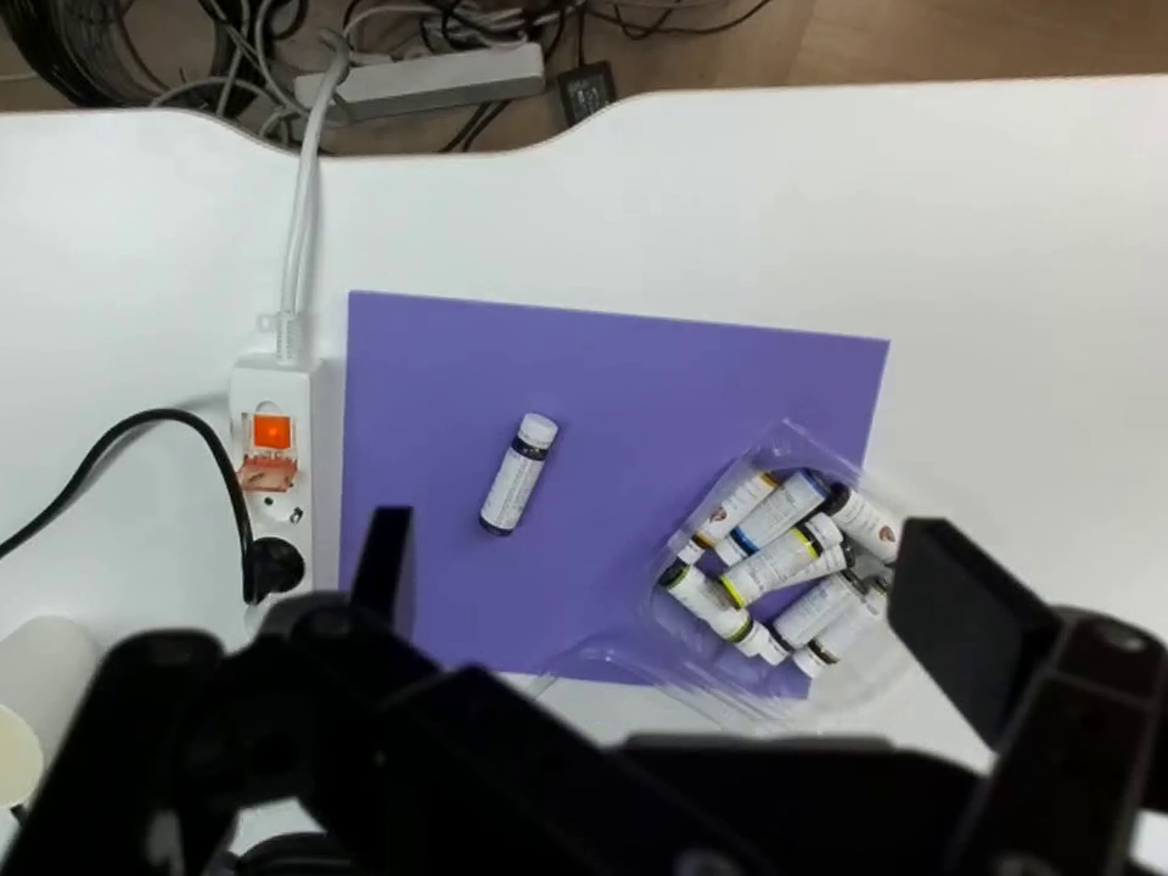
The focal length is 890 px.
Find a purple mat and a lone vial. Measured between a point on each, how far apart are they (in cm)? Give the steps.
Purple mat: at (607, 365), depth ≈ 54.2 cm
Lone vial: at (517, 476), depth ≈ 54.4 cm
Gap in the image plane ≈ 8.7 cm
Depth gap = 54.4 - 54.2 = 0.2 cm
Distance = √(gap in the image plane² + depth gap²) = √(8.7² + 0.2²) = 8.7 cm
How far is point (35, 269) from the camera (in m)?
0.535
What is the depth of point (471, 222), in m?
0.518
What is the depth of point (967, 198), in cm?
50.4
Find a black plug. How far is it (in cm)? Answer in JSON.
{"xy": [275, 566], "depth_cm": 53.8}
